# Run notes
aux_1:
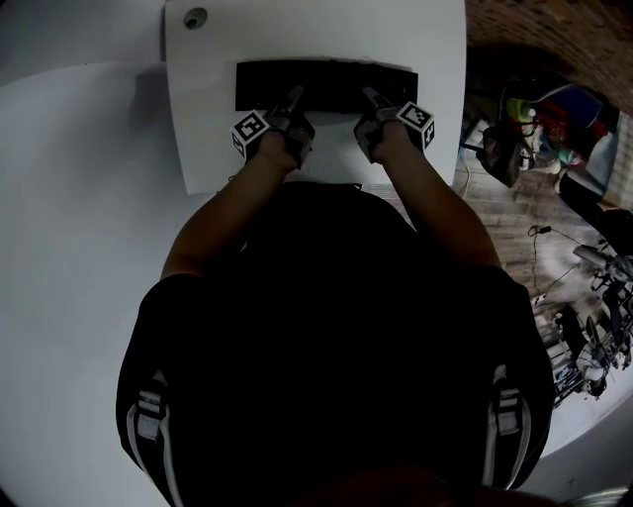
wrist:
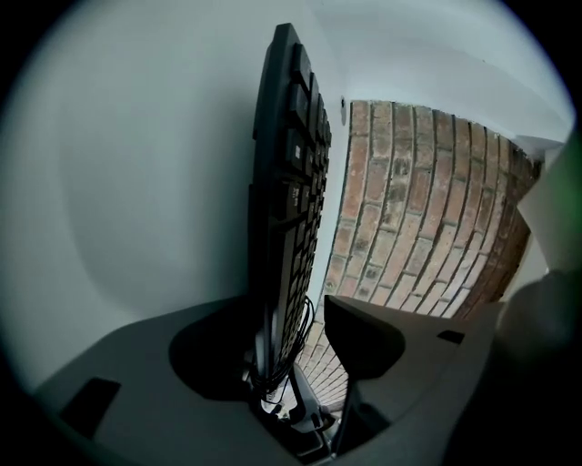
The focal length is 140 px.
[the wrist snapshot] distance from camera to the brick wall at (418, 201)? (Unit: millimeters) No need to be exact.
346
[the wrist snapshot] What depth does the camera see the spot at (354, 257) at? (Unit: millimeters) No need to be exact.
501
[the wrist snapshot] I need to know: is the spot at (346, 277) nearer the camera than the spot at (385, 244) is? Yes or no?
no
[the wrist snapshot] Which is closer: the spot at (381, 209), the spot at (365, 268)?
spot at (381, 209)
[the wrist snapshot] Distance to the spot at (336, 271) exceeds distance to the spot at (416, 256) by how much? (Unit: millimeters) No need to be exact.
160
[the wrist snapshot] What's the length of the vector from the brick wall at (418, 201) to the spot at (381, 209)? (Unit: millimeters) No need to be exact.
127
